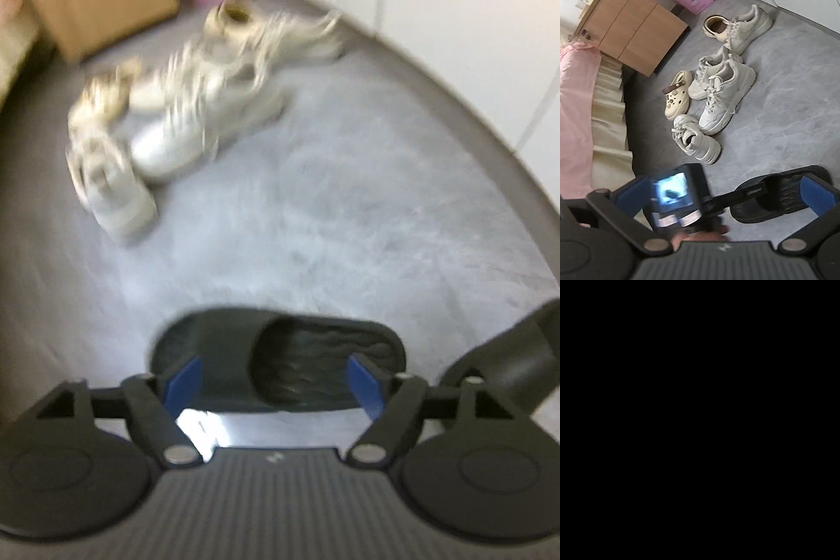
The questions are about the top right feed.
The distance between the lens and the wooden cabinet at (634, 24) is 1148mm.
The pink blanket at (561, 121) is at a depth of 800mm.
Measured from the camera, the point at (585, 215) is 83mm away.
